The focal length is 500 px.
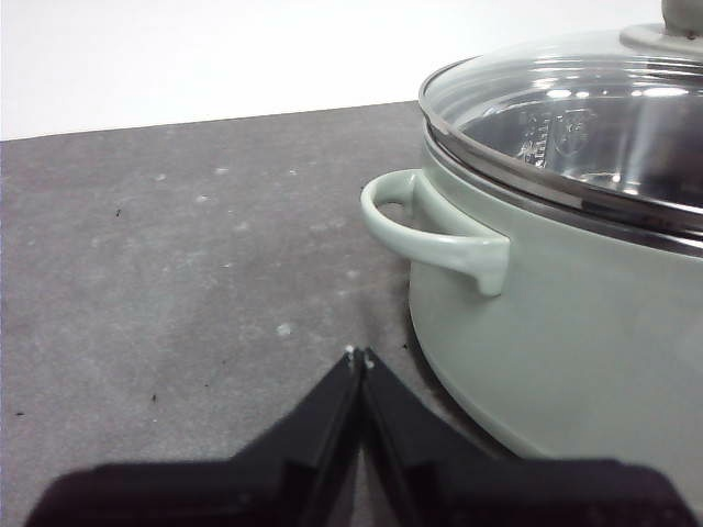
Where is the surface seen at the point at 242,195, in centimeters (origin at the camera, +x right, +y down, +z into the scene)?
(-11.7, -6.8, 49.6)

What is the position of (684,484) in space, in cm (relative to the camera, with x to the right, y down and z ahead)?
(11.4, 7.8, 17.5)

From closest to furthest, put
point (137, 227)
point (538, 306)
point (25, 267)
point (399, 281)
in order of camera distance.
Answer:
point (538, 306)
point (399, 281)
point (25, 267)
point (137, 227)

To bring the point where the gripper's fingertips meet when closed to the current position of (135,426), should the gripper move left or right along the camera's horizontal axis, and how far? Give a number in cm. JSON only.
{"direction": "left", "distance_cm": 11.8}

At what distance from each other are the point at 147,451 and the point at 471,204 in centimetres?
20.0

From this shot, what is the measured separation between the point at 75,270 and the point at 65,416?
158mm

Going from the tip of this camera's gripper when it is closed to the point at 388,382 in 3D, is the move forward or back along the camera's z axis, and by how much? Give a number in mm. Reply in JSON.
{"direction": "back", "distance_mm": 24}

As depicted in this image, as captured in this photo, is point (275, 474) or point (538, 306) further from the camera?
point (538, 306)

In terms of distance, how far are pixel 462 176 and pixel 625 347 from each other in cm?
8.0

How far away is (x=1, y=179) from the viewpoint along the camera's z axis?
1.871 feet

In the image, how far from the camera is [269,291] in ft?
1.180

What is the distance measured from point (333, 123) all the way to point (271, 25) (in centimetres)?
15.6

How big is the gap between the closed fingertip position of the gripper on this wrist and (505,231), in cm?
7.7

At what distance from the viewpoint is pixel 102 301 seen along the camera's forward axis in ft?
1.177

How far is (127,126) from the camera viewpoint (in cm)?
70.4

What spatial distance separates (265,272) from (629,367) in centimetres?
27.0

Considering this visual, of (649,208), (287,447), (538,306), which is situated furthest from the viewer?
(538,306)

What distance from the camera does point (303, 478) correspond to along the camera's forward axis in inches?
2.61

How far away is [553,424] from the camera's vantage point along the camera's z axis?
196 mm

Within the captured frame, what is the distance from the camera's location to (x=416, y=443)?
0.273 feet

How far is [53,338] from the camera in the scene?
1.073 feet

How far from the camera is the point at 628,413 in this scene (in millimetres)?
173

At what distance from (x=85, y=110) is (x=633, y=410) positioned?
740 mm

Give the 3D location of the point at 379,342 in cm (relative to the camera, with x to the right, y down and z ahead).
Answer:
(1.2, 4.8, 30.9)

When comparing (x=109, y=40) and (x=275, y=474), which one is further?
(x=109, y=40)

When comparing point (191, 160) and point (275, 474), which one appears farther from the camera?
point (191, 160)

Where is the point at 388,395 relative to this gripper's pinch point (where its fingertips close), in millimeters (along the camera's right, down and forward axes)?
(6, 0, -32)
